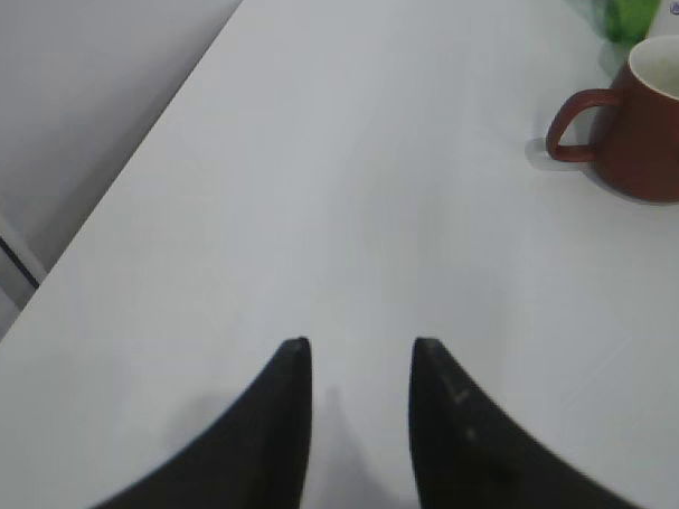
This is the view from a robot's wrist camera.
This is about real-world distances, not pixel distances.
Operator: Measure the straight-line distance from point [266, 387] to point [57, 88]. Roughly is fine.
Robot: 0.49 m
Operator: When you look at this photo, can you tell me which of the two, point [293, 185] or point [57, 88], is positioned farther away from the camera that took it?
Robot: point [57, 88]
Operator: Please determine how far apart point [366, 233] and point [338, 429] are. Roughly is fine.
Robot: 0.13 m
Operator: Looking at this photo, what's the depth of point [266, 387]? Roughly is fine.
Robot: 0.10 m
Operator: I'd like the distance from the camera to point [148, 405]. Roughly is fine.
Robot: 0.30 m
Operator: What is the true 3D distance from point [632, 270] to point [148, 405]? Roughly is fine.
Robot: 0.29 m
Operator: Looking at this photo, what's the depth of point [632, 270]? Roughly is fine.
Robot: 0.34 m
Operator: Is point [366, 233] nearer the camera than point [338, 429], or is it the reverse?
Robot: point [338, 429]
